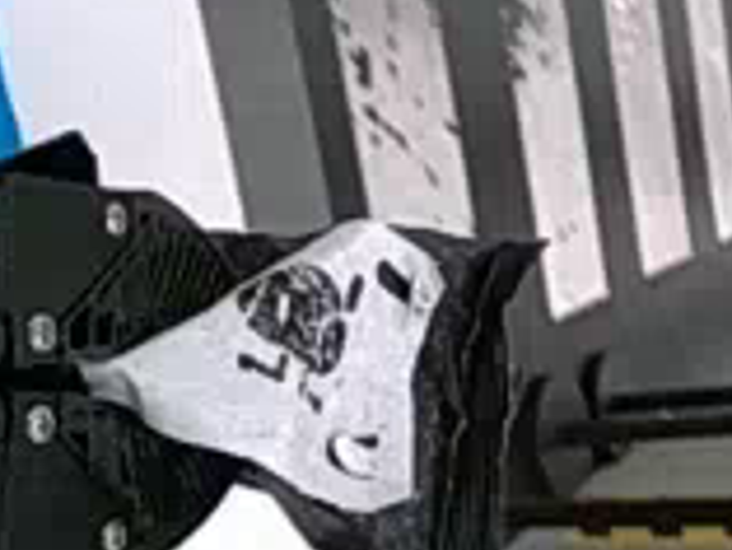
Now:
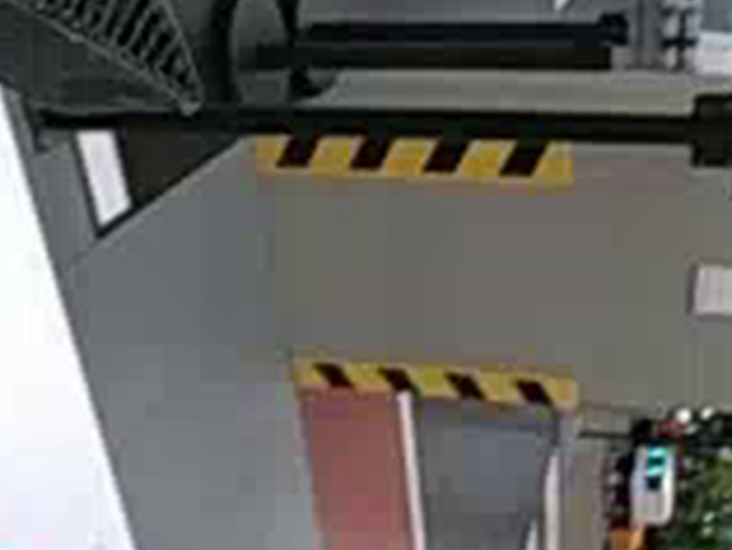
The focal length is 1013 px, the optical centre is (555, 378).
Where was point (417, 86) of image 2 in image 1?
[716, 454]
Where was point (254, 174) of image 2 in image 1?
[553, 549]
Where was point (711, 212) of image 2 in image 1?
out of view
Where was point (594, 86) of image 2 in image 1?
out of view
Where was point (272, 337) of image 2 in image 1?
out of view
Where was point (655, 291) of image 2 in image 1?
out of view
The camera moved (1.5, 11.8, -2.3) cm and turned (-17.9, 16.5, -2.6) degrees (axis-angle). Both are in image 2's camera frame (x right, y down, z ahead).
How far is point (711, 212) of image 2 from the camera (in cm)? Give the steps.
In image 1: out of view, so can't triangulate
Estimated depth ≈ 240.8 cm
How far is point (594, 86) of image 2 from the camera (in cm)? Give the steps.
In image 1: out of view, so can't triangulate
Estimated depth ≈ 283.9 cm
